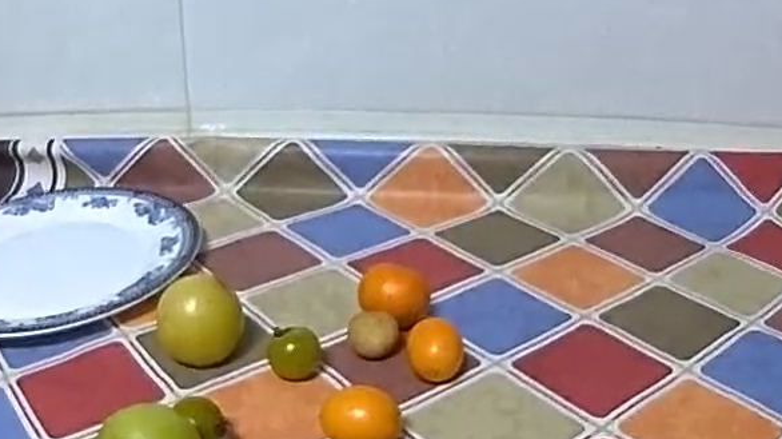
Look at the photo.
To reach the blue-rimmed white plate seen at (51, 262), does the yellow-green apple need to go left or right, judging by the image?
left

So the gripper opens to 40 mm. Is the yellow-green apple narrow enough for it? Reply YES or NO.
NO

